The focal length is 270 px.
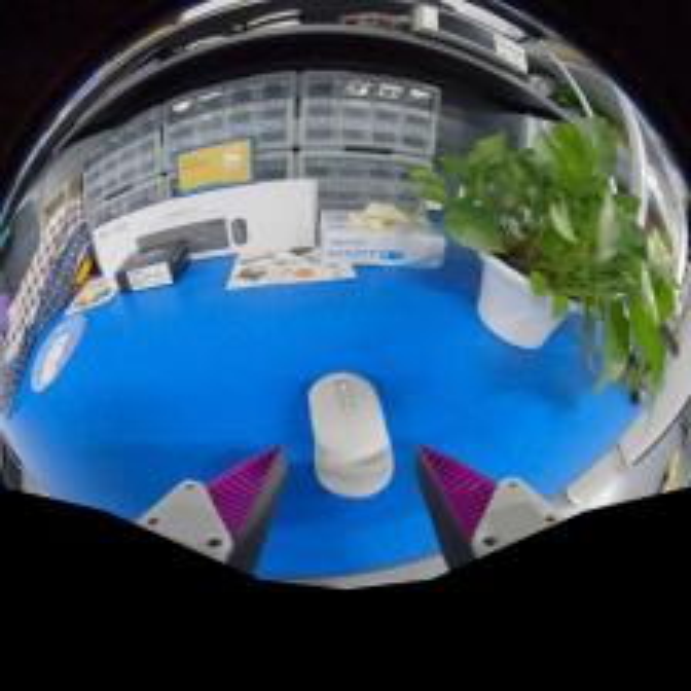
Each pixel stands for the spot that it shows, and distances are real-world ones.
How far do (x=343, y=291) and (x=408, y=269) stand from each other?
0.14 metres

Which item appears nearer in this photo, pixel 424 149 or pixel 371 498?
pixel 371 498

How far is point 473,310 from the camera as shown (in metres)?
0.38

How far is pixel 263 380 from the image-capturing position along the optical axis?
0.27 meters

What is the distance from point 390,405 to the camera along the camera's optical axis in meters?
0.26

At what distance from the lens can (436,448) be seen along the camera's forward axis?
0.22 meters

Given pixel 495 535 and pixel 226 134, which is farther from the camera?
pixel 226 134

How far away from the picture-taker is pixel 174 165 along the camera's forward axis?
36.4 centimetres

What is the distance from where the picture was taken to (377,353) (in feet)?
1.01

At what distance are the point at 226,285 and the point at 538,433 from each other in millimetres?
481

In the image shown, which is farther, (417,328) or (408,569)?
(417,328)

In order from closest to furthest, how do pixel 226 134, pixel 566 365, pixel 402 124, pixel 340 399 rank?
pixel 340 399, pixel 566 365, pixel 226 134, pixel 402 124

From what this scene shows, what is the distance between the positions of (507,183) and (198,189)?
492 mm

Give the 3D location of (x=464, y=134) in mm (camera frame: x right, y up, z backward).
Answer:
(325, 578, -509)

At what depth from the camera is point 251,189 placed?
0.40 meters

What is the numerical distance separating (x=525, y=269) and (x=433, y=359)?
0.18 metres

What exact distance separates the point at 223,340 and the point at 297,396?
0.419 feet

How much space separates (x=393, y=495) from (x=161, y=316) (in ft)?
1.27

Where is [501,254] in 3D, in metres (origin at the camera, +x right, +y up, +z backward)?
(0.217, 0.126, -0.317)

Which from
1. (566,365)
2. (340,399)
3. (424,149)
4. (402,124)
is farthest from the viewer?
(424,149)

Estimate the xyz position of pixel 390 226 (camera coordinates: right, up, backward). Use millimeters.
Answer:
(75, 202, -428)

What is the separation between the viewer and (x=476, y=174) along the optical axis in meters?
0.24

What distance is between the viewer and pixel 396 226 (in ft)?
1.42
